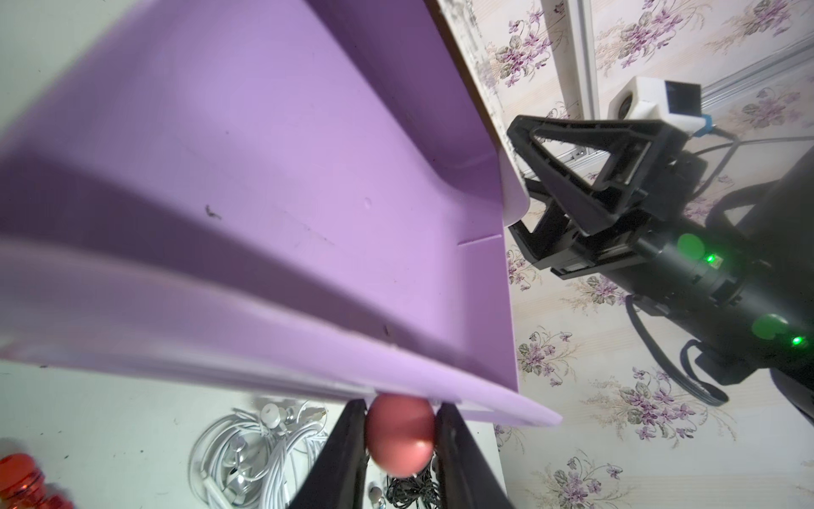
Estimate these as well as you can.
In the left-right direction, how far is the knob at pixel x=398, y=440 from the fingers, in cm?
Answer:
0.1 to the left
